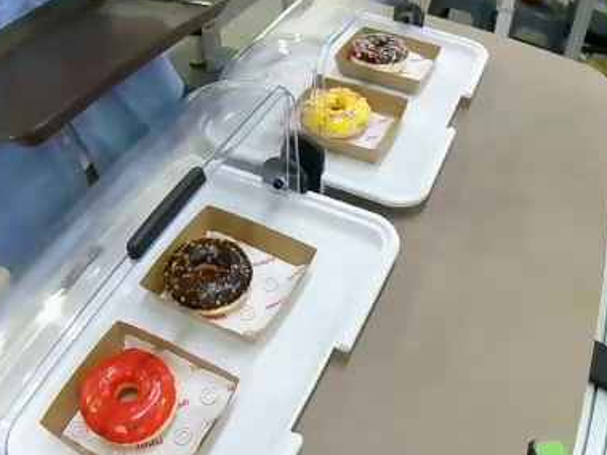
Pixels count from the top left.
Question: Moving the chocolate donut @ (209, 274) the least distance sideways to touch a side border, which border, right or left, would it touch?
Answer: left

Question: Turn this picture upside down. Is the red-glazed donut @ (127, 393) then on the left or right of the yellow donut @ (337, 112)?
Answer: right

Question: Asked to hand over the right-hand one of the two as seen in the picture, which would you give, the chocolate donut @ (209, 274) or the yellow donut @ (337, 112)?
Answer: the yellow donut

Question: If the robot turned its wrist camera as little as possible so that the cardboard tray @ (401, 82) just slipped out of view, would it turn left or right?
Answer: left

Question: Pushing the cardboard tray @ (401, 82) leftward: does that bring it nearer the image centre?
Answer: yes

